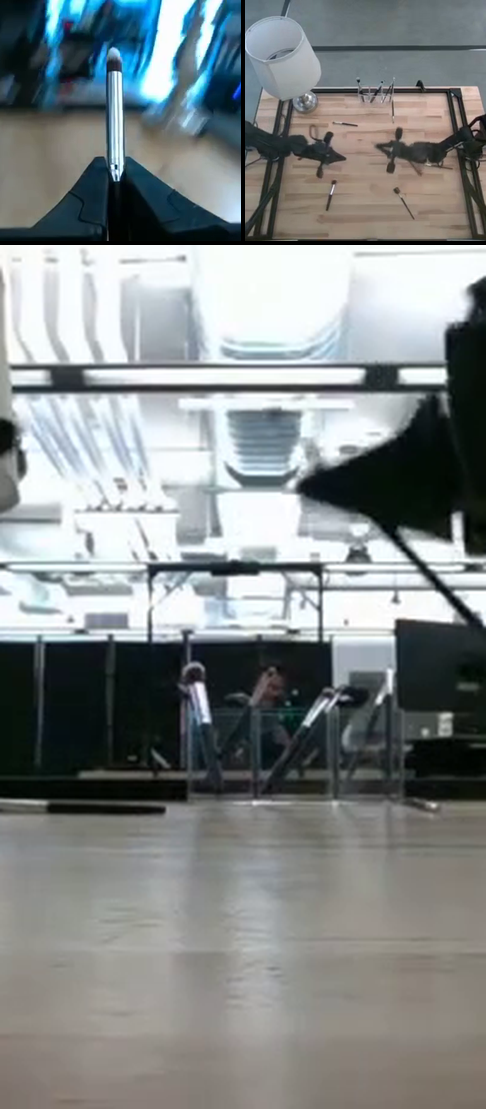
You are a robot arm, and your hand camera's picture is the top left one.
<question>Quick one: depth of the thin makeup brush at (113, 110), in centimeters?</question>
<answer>9.9 centimeters.</answer>
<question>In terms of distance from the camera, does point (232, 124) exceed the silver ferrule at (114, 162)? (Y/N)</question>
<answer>Y</answer>
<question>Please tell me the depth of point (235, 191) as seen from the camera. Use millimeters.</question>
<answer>About 410 millimeters.</answer>
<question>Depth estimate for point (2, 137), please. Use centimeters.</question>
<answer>44.0 centimeters, roughly.</answer>
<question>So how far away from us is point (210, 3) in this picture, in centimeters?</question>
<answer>Depth: 49.2 centimeters.</answer>
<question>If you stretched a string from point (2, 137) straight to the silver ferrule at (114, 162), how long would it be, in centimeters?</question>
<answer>That's roughly 39.8 centimeters.</answer>
